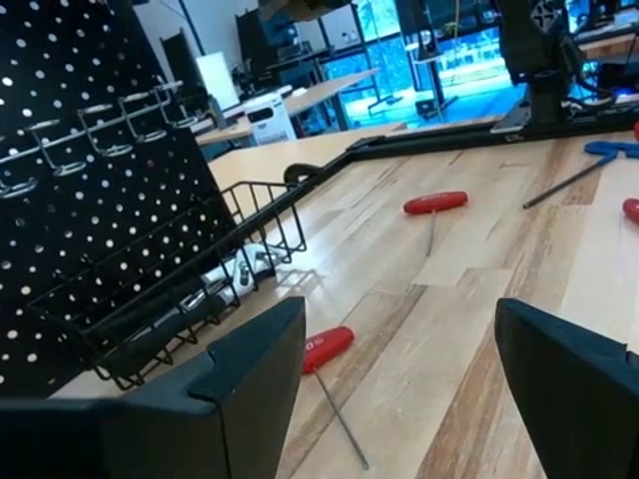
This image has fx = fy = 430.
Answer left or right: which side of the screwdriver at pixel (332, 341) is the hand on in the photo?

right

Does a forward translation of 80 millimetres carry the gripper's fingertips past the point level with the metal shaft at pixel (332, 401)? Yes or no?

no

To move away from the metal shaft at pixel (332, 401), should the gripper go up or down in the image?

up

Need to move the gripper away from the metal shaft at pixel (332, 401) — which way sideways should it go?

right

